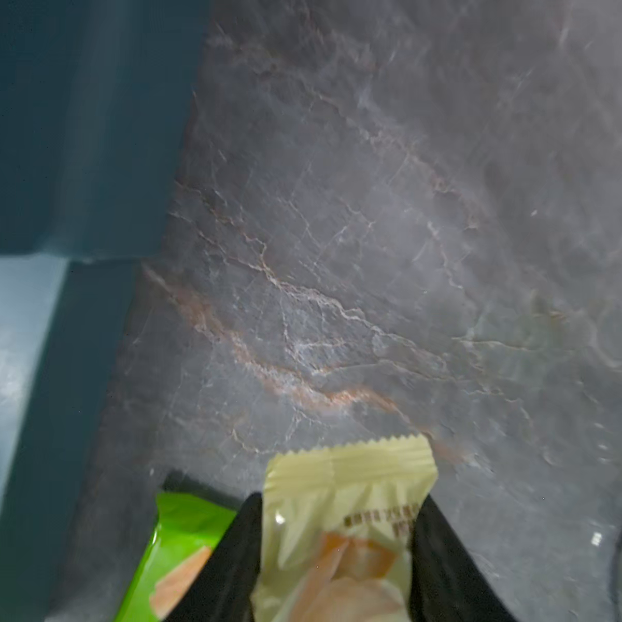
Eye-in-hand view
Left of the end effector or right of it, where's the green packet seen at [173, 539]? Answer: left
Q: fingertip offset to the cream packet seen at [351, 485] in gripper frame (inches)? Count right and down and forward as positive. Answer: (+0.1, -0.8, -0.4)
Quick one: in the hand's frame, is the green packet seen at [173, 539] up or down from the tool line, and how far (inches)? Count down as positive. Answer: +1.8
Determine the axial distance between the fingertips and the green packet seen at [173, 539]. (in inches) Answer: 0.8
